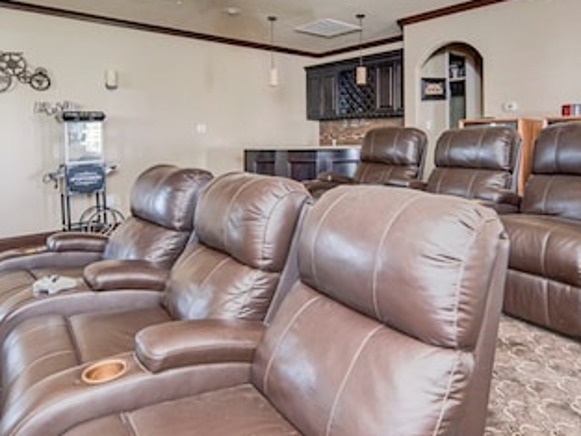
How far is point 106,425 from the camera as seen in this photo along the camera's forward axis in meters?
1.23

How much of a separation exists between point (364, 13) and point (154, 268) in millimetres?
4273

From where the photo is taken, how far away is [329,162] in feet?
20.3

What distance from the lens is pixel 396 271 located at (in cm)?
105

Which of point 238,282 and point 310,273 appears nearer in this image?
point 310,273

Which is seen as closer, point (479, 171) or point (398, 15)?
point (479, 171)

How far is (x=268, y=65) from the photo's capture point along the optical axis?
23.6ft

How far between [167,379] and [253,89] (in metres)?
6.22

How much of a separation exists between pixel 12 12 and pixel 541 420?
582 centimetres

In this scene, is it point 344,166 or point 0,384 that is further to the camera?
point 344,166

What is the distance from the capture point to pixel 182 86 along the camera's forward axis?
20.9 ft

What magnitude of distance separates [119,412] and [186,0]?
4598 mm

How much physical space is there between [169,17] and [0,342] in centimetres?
468

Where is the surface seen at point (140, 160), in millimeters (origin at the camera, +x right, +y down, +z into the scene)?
(-1876, -774, 6148)

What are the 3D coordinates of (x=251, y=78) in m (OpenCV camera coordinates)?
(-0.57, -2.14, 7.03)

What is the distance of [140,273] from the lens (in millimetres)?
2136

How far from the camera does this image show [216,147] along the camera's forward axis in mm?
6829

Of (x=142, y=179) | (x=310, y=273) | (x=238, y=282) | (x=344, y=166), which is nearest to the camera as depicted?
(x=310, y=273)

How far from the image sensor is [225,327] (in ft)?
4.84

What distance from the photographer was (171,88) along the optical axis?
6.28 meters

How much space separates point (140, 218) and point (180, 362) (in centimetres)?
150

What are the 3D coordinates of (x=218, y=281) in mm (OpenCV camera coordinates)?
(-239, 202, 1704)

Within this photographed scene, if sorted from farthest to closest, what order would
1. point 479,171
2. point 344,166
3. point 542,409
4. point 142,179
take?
point 344,166 → point 479,171 → point 142,179 → point 542,409
